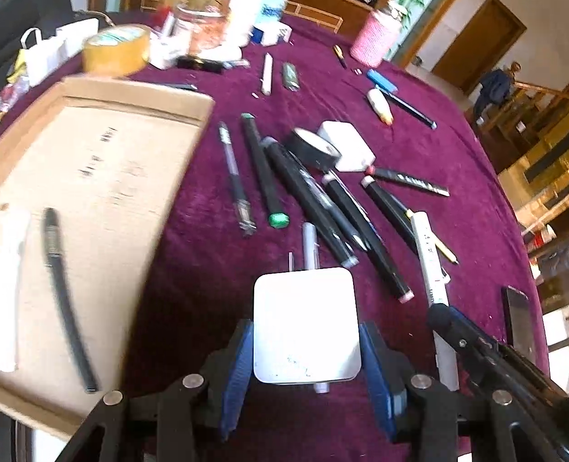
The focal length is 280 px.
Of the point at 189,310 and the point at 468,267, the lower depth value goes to the point at 189,310.
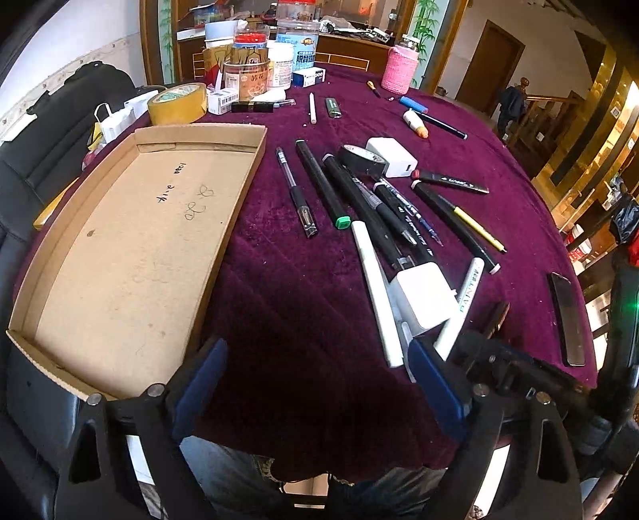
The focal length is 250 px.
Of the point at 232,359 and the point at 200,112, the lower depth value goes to the point at 232,359.
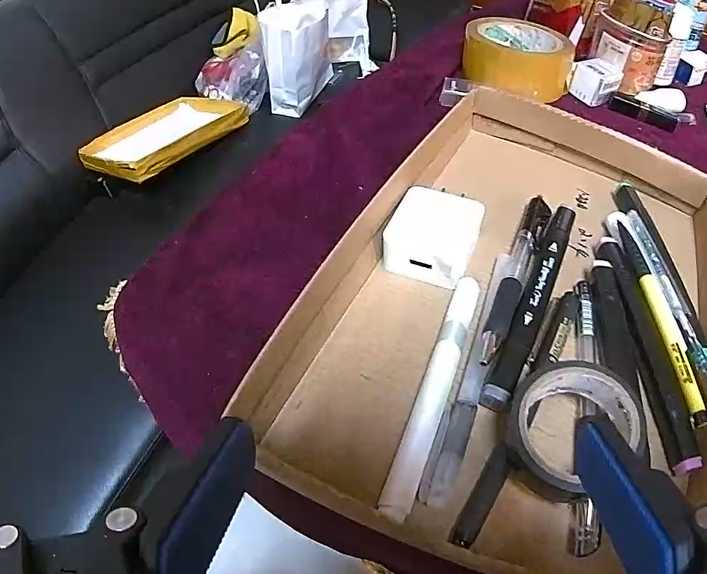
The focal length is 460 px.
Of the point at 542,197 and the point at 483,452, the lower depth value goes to the point at 483,452.
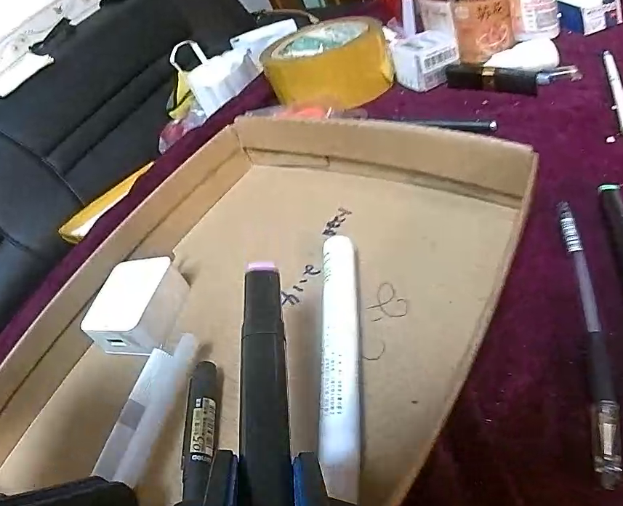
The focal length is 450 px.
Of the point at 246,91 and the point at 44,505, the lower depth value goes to the point at 44,505.
